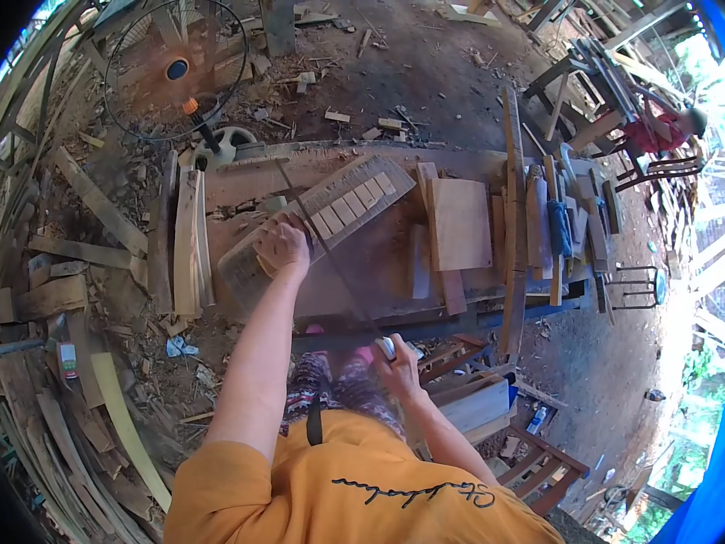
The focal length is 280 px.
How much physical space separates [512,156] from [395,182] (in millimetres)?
372

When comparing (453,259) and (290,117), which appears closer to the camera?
(453,259)

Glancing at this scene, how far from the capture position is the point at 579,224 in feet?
2.10

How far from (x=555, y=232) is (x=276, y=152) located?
728 millimetres

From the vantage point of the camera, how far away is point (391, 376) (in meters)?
0.46

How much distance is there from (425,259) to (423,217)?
11.1cm

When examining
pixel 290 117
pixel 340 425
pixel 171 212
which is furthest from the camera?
pixel 290 117

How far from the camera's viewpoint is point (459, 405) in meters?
0.76

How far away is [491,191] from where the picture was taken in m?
0.69

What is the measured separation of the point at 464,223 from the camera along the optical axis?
610mm

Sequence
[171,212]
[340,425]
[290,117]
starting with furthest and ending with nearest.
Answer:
1. [290,117]
2. [171,212]
3. [340,425]

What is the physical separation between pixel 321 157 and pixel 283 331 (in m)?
0.45

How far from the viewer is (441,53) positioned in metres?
1.49

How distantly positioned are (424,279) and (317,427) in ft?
1.30

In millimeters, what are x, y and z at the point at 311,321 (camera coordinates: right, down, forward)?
(-230, 224, 1238)

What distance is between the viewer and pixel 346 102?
134.9 centimetres

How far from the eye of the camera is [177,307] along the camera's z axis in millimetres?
526

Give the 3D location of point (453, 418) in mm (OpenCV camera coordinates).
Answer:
(284, 469, 768)

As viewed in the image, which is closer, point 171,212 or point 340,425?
point 340,425

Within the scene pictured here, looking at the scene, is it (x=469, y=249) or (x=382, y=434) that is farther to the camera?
(x=469, y=249)

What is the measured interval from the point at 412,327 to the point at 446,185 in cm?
34.9

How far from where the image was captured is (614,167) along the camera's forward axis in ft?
5.66

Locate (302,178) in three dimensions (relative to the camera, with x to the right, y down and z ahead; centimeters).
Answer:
(-14.1, -21.7, 61.6)
